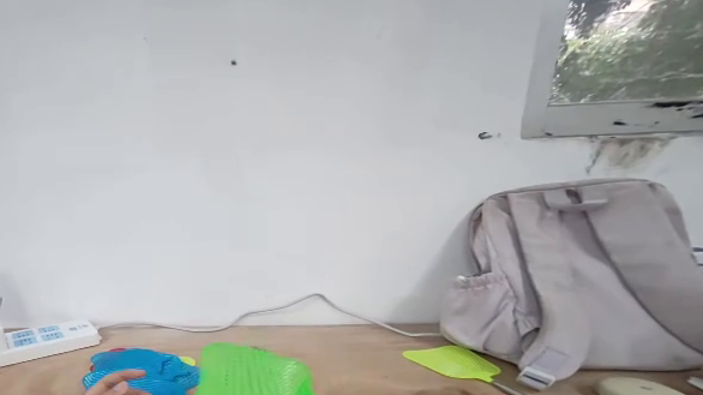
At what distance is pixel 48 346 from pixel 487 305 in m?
0.690

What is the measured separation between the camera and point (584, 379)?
1.989 ft

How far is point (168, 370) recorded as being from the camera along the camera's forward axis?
0.436 m

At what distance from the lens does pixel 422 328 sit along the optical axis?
75.8cm

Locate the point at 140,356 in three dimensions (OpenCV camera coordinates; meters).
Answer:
(-0.295, 0.306, 0.463)

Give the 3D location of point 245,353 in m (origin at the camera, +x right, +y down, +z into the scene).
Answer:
(-0.080, 0.171, 0.291)

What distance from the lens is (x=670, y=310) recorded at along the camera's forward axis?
71.1cm

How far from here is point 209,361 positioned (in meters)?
0.280

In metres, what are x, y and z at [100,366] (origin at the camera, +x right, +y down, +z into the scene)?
(-0.335, 0.309, 0.417)

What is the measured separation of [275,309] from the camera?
0.686 m

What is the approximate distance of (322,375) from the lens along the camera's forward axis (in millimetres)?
501

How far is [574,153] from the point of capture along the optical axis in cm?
87.2

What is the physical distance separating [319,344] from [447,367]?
0.181m

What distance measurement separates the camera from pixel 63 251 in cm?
57.7

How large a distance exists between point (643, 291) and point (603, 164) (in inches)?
11.76
